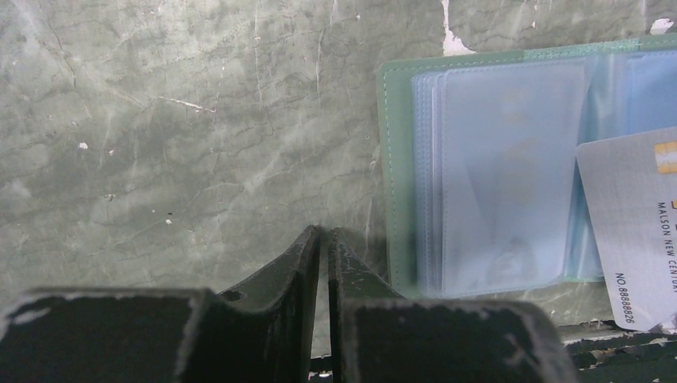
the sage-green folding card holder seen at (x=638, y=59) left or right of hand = right
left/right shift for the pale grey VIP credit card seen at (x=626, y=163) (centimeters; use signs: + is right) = 11.2
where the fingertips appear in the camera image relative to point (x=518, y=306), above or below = above
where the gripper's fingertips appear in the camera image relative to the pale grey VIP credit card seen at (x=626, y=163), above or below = below
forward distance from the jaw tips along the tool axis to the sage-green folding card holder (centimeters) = 3.9
